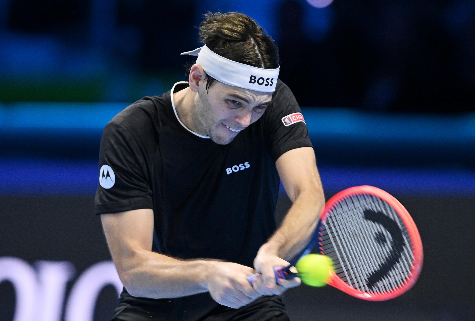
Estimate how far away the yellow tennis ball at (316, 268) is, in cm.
1061.4
